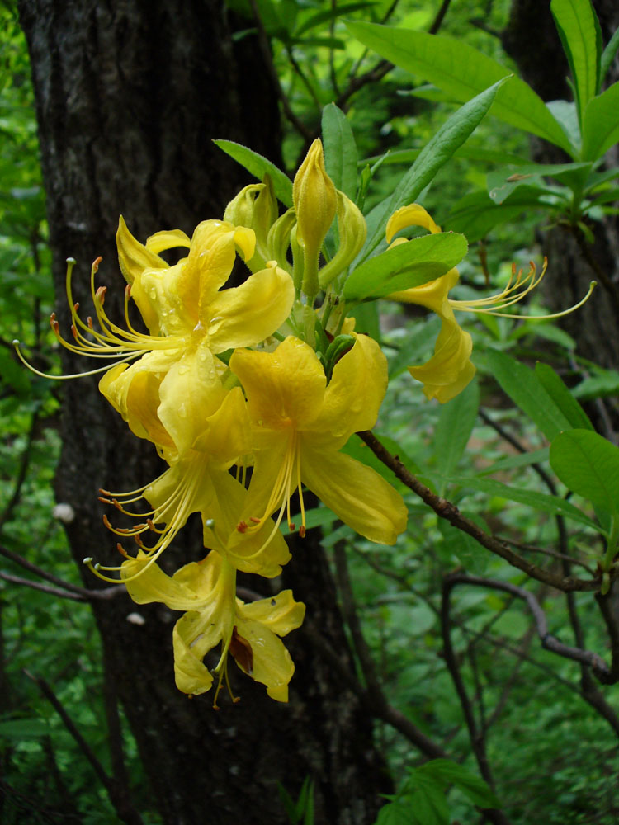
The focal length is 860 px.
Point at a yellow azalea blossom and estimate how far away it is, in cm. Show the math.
Position in the image: (181, 302)
Edges: (58, 335), (287, 274)
Size in pixels = √((287 − 58)² + (335 − 274)²) = 237 px
True size ≈ 5.0 cm
Depth = focal length × true size / size in pixels = 860 × 5.0 / 237 = 18.1 cm
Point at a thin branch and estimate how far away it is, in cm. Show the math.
Position in the image: (471, 525)
Edges: (357, 435), (593, 590)
Size in pixels = √((593 − 357)² + (590 − 435)²) = 282 px
True size ≈ 6.6 cm
Depth = focal length × true size / size in pixels = 860 × 6.6 / 282 = 20.1 cm
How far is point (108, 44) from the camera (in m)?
0.322
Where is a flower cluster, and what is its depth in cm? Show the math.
Position in the image: (253, 404)
Edges: (187, 693), (315, 144)
Size in pixels = √((315 − 187)² + (693 − 144)²) = 564 px
True size ≈ 12.1 cm
Depth = focal length × true size / size in pixels = 860 × 12.1 / 564 = 18.5 cm
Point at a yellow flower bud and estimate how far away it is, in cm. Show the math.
Position in the image: (314, 210)
Edges: (310, 294), (317, 138)
Size in pixels = √((317 − 310)² + (294 − 138)²) = 156 px
True size ≈ 3.3 cm
Depth = focal length × true size / size in pixels = 860 × 3.3 / 156 = 18.2 cm
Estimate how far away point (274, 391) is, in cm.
17.2
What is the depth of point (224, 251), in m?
0.179
